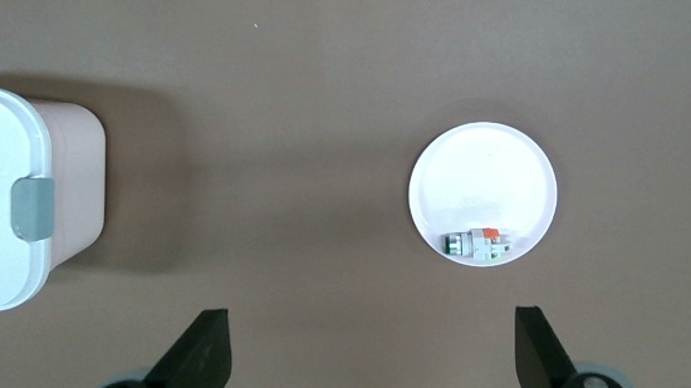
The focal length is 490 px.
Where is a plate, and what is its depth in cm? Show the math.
Position in the image: (481, 176)
Edges: (431, 245), (534, 142)
Size in pixels = sqrt((534 - 431)^2 + (245 - 142)^2) = 146 px
True size: about 18.5 cm
Depth = focal length * true size / size in pixels = 490 * 18.5 / 146 = 62.1 cm
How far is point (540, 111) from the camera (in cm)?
61.2
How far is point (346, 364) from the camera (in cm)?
66.4
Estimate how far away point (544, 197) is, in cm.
61.9
